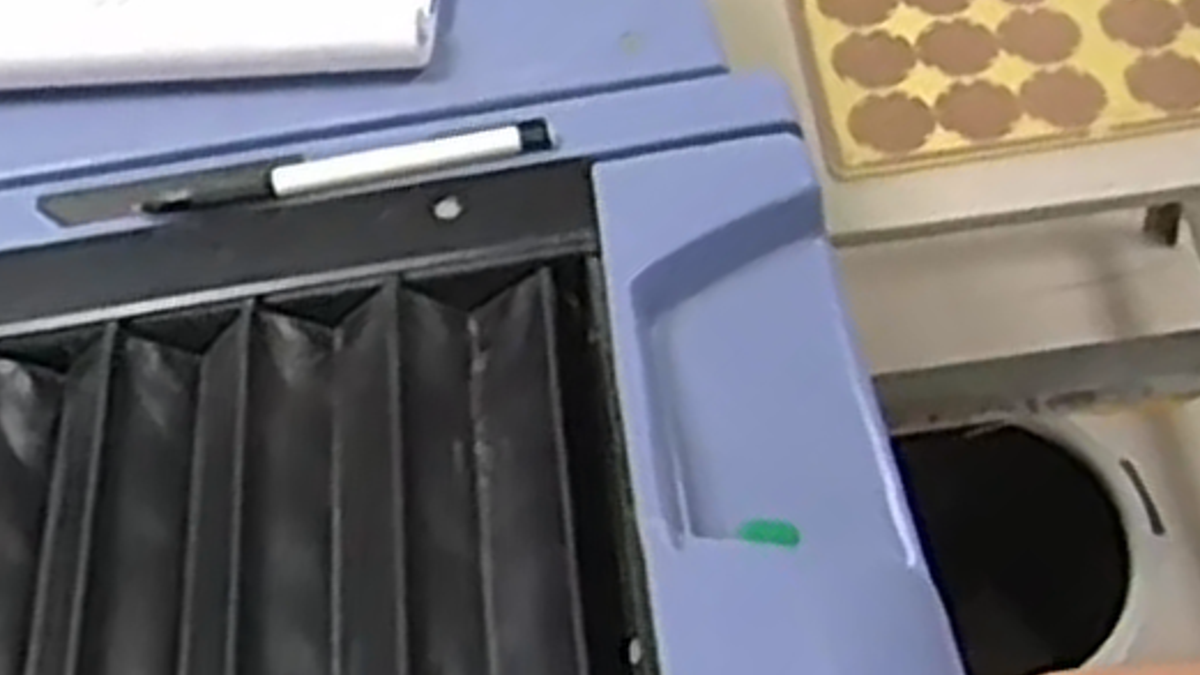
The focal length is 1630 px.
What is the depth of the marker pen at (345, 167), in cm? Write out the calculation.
Edge pixels: (139, 208), (551, 135)
Physical size across the line of sight: about 14.3 cm
Size in the image = sqrt((551 - 139)^2 + (208 - 135)^2) = 418 px
Distance = focal length * physical size / size in the image = 1630 * 14.3 / 418 = 55.8 cm
